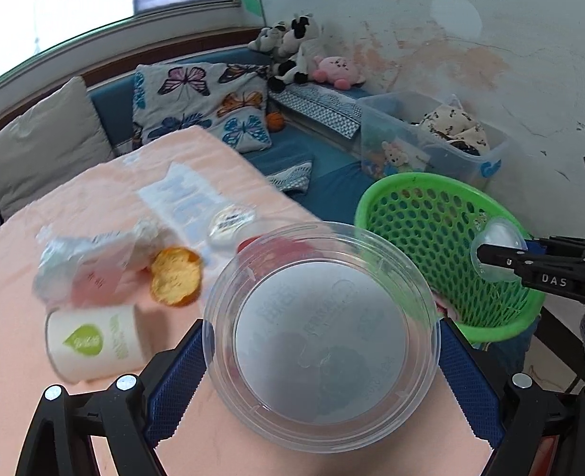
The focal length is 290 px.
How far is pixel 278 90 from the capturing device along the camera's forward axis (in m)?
1.218

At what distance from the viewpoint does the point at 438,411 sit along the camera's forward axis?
180 mm

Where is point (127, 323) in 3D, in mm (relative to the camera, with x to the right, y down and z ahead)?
(-127, 63, 191)

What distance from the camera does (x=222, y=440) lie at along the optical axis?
0.573 feet

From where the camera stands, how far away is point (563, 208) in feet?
1.989

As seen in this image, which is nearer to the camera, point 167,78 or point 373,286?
point 373,286

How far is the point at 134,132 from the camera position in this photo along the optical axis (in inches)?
40.17

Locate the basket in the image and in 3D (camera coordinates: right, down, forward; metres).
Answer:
(417, 228), at (0.206, -0.017, 0.454)

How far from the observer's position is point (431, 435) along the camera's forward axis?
0.167 metres

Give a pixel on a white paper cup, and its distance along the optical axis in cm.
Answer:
(95, 341), 17.2 cm

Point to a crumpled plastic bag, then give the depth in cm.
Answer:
[84,260], 18.3 cm

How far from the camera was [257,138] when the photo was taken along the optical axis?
1.088 metres

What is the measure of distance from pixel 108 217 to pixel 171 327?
0.723ft

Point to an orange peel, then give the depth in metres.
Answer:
[175, 274], 0.275 metres

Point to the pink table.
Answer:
(13, 393)

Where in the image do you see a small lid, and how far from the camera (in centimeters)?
[231, 217], 31.7 centimeters

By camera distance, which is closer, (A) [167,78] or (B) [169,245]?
(B) [169,245]

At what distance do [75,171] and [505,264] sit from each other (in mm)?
1238

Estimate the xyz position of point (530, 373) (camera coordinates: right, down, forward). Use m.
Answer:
(0.872, 0.510, 0.732)

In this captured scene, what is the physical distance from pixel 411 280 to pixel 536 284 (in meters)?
0.128

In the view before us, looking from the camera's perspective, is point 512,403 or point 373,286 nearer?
point 512,403

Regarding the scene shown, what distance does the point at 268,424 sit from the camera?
0.100 meters

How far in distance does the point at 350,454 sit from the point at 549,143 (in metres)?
0.937
